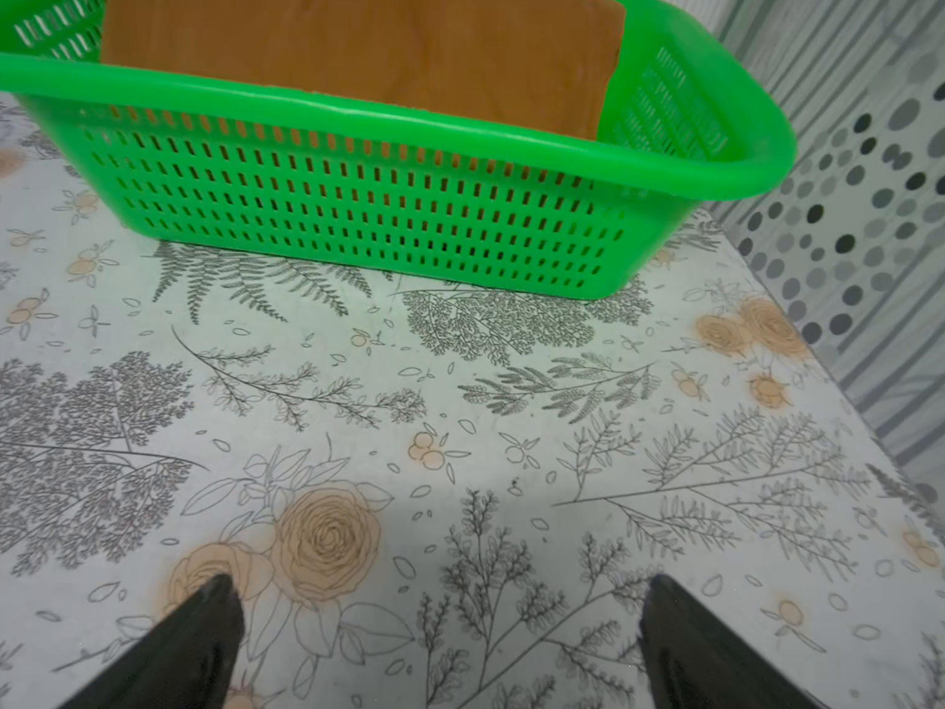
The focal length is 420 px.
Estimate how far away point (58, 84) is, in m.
0.144
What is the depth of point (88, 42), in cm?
23.1
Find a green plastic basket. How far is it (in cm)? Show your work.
Location: (275, 170)
Endpoints: (57, 144), (795, 144)
Size in the image = 795 - 57 = 738 px
Physical size ≈ 31.9 cm
Distance = focal length × physical size / size in the image = 420 × 31.9 / 738 = 18.2 cm
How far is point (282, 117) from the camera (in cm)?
15.1
